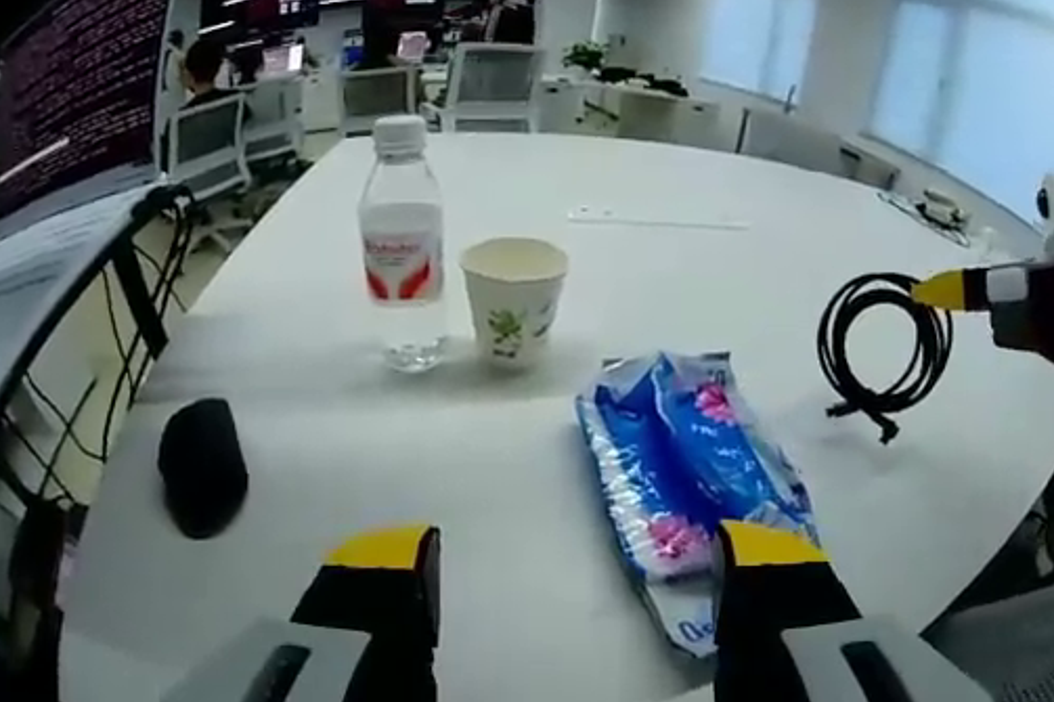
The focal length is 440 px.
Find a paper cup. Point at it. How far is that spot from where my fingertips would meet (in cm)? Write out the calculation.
Where the fingertips would meet: at (567, 506), depth ≈ 12.4 cm
Paper cup: at (506, 323), depth ≈ 29.5 cm
Ahead = object depth - fingertip depth = 29.5 - 12.4 = 17.1 cm
Right of the fingertips ≈ -4.5 cm
Down from the fingertips ≈ -5.9 cm
Total distance = sqrt(ahead^2 + right^2 + down^2) = sqrt(17.1^2 + (-4.5)^2 + (-5.9)^2) = 18.6 cm
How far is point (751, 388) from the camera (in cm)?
34.3
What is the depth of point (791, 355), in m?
0.388
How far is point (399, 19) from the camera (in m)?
2.412
